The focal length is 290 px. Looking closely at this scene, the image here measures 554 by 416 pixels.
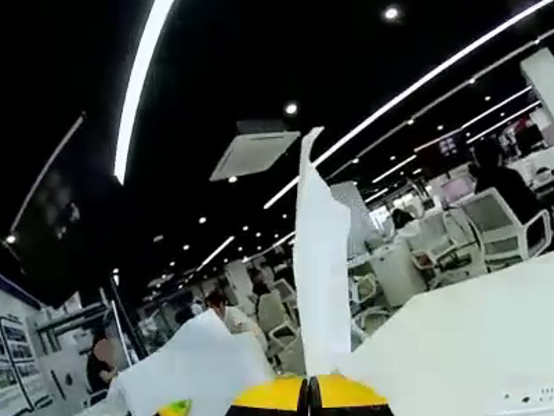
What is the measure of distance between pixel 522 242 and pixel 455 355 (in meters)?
1.605

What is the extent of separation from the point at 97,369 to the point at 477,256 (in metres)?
5.290

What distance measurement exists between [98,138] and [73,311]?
469.0 cm

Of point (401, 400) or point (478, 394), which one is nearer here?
point (478, 394)

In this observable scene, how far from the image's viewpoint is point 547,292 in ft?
1.271

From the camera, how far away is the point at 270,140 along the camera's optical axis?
3390 millimetres

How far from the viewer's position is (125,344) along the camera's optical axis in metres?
0.571

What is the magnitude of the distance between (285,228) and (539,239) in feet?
14.681

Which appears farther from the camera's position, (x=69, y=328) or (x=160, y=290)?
(x=160, y=290)

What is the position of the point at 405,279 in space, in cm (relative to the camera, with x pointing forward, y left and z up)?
(327.0, -158.7, -87.0)

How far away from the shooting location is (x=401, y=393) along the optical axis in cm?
39.6

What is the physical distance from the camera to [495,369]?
0.299m

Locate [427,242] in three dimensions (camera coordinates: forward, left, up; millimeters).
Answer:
(3253, -1865, -395)

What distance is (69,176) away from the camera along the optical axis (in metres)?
0.642

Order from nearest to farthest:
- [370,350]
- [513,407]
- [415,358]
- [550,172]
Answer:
[513,407]
[415,358]
[370,350]
[550,172]

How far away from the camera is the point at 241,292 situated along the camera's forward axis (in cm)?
520.3

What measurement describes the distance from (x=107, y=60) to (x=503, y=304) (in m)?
2.615

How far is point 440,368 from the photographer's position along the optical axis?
0.405 metres

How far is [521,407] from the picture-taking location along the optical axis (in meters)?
0.190

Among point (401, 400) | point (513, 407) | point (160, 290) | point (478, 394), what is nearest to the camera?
point (513, 407)

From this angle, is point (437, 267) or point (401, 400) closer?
point (401, 400)

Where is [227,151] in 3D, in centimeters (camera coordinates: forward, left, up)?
(323.9, 56.8, 64.9)

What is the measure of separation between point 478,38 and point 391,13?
1.640 m
